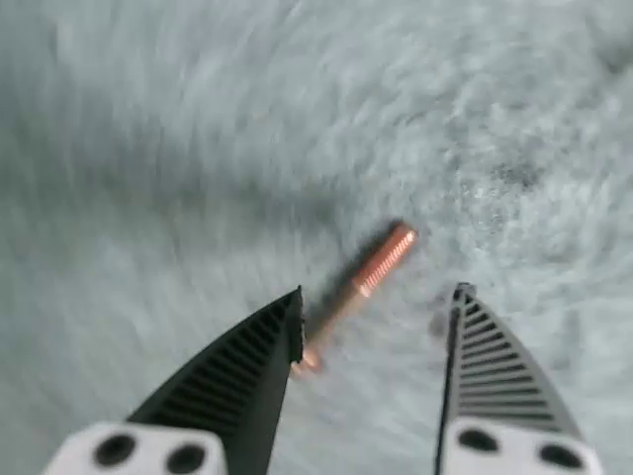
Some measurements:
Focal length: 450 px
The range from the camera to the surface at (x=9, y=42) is 15.6 centimeters.
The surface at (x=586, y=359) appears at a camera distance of 17.4 centimeters.
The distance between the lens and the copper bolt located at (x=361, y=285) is 17.0 centimeters.
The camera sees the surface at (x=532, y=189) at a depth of 15.5 centimeters.
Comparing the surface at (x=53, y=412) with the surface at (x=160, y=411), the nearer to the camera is the surface at (x=160, y=411).
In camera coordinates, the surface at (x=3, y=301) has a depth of 18.9 centimeters.
